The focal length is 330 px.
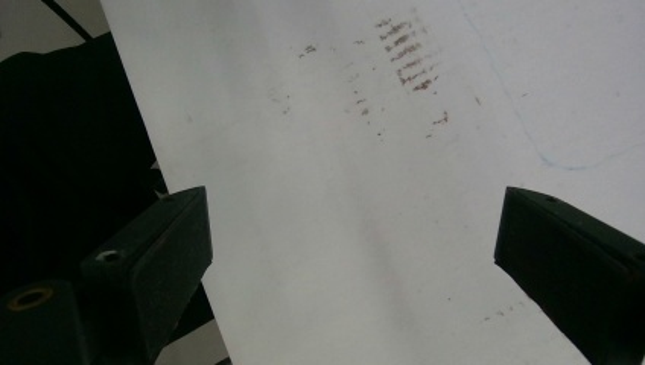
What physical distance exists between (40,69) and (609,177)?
60.4cm

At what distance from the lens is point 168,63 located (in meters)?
0.298

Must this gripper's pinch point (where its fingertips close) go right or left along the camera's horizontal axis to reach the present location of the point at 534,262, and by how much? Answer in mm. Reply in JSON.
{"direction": "right", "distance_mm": 45}

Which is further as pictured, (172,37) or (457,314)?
(172,37)

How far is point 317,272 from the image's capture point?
273 mm

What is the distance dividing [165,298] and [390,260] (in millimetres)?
221

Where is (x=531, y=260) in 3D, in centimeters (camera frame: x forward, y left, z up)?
(8.4, -5.4, -2.0)

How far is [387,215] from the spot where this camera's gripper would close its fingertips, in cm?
16.9

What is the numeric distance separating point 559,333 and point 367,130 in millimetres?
221

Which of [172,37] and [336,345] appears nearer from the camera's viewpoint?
[336,345]

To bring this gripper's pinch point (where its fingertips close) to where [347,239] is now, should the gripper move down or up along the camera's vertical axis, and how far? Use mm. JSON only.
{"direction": "down", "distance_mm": 41}

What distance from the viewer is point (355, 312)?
26.8 centimetres

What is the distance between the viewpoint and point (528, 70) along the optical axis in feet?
0.910

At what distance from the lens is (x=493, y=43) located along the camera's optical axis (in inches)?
11.07

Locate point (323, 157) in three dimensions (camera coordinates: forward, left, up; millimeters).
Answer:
(281, -1, 21)

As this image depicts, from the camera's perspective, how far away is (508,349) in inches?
10.15

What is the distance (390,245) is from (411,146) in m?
0.084

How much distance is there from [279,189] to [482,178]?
16.9 cm

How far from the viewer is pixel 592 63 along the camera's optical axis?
10.82 inches

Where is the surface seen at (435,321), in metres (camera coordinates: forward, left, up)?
(0.263, -0.091, -0.112)

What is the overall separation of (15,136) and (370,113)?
0.400 m

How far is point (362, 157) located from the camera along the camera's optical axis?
0.917 ft

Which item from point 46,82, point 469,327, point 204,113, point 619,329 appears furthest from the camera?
point 46,82

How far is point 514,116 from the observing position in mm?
275

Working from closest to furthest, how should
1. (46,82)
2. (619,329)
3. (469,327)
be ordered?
(619,329)
(469,327)
(46,82)

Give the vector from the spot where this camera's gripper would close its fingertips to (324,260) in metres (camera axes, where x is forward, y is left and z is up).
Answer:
(0.161, 0.007, -0.059)
